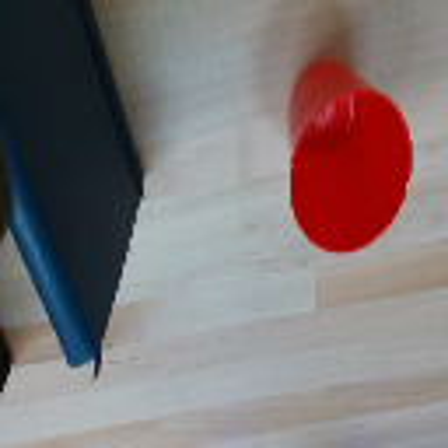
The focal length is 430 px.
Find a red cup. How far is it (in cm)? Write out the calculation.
Pixel: (351, 162)
Opposite edges: (292, 155), (411, 155)
Apparent size = 411 - 292 = 119 px
Physical size ~ 8.3 cm
Distance = focal length * physical size / apparent size = 430 * 8.3 / 119 = 30.0 cm
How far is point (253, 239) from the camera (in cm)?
36.3
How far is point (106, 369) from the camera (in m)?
0.409
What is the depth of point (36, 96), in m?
0.209
